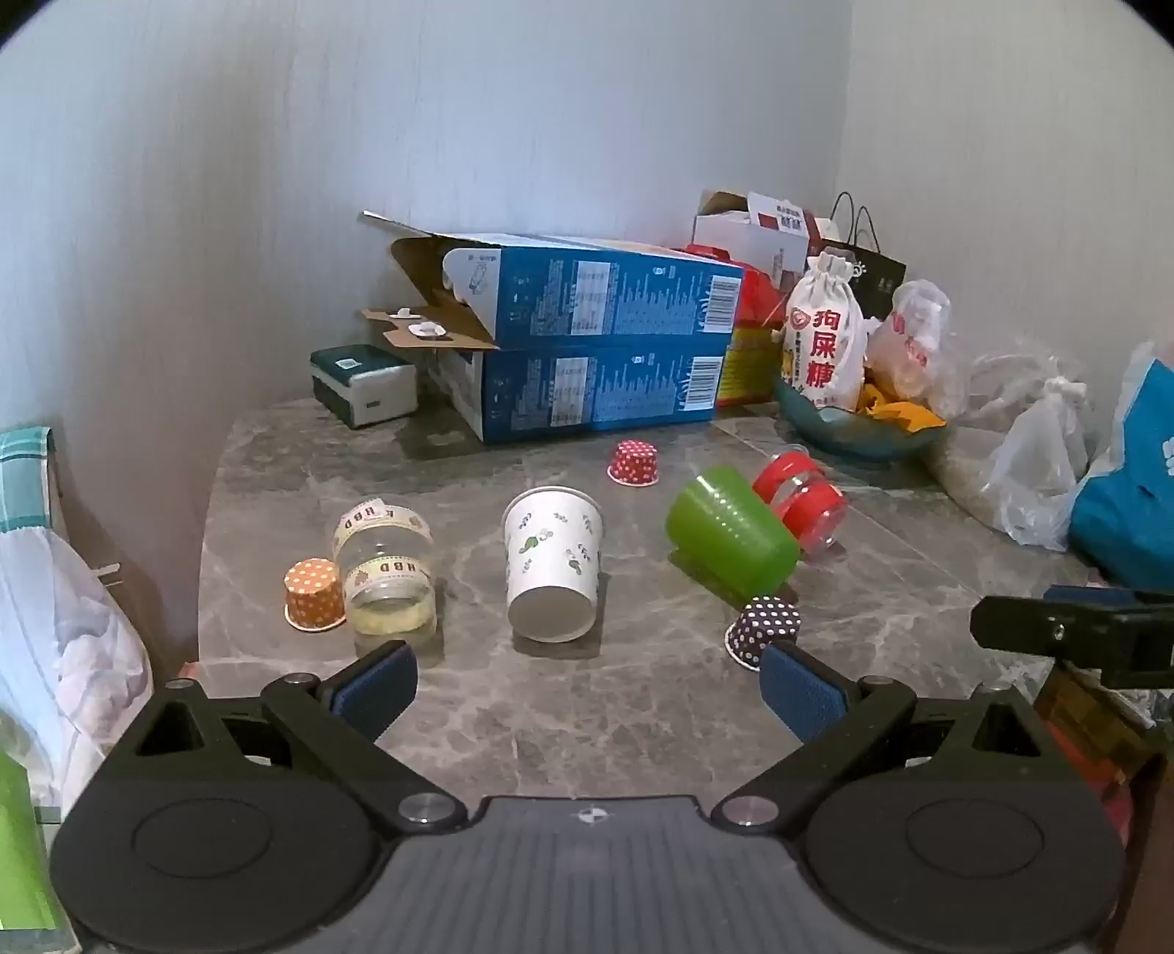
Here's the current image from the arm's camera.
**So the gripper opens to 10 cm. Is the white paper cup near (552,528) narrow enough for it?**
yes

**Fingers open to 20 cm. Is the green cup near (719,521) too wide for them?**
no

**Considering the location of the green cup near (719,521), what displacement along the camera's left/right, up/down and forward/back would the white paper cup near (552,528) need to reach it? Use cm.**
right 11.0, then up 0.4, then forward 4.1

